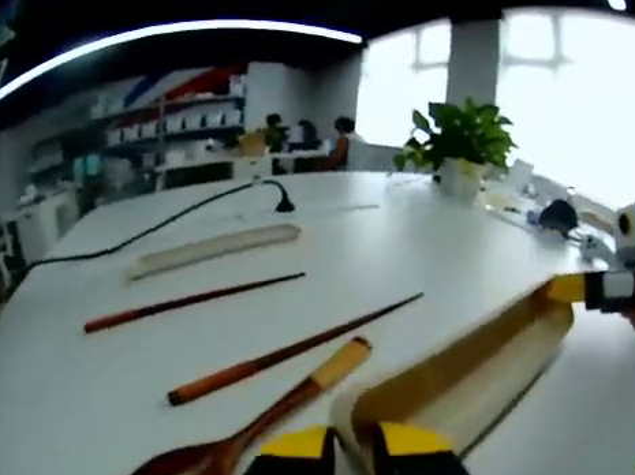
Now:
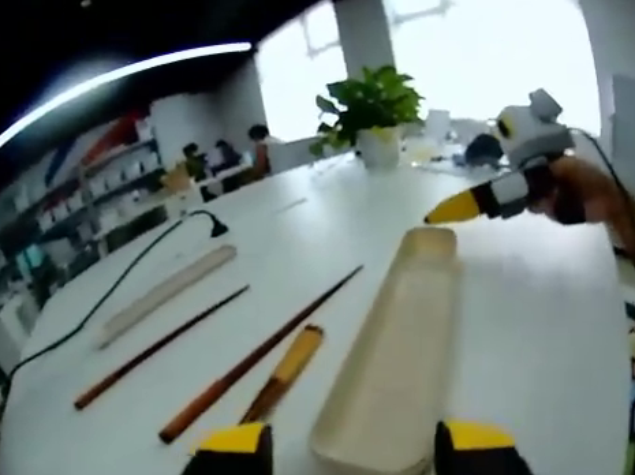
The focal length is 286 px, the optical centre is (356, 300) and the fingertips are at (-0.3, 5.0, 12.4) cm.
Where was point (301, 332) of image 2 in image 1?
[349, 341]
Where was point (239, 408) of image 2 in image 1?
[267, 399]
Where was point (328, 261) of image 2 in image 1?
[388, 276]
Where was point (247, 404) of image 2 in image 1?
[276, 398]
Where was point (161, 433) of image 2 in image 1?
[171, 394]
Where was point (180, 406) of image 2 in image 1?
[200, 373]
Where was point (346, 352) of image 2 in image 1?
[391, 377]
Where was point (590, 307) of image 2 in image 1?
[615, 407]
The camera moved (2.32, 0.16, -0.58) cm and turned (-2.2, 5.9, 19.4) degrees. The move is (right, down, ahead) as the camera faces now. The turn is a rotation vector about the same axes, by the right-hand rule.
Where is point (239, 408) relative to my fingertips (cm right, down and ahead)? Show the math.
Same point in image 1: (267, 399)
Lens distortion: too large to triangulate
Depth by eye: about 15.5 cm
Right of the camera: about -7.1 cm
Down from the camera: about 6.6 cm
Offset = (right, down, depth) - fingertips = (-7.1, 6.6, 15.5) - (-0.3, 5.0, 12.4) = (-6.8, 1.6, 3.1) cm
If I closed now, would that point be between the fingertips? no
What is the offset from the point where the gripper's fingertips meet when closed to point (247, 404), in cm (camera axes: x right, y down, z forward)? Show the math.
Same point in image 1: (276, 398)
Lens distortion: too large to triangulate
Depth by eye: about 15.7 cm
Right of the camera: about -6.6 cm
Down from the camera: about 6.4 cm
Offset = (right, down, depth) - fingertips = (-6.6, 6.4, 15.7) - (-0.3, 5.0, 12.4) = (-6.3, 1.4, 3.3) cm
If I closed now, would that point be between the fingertips? no
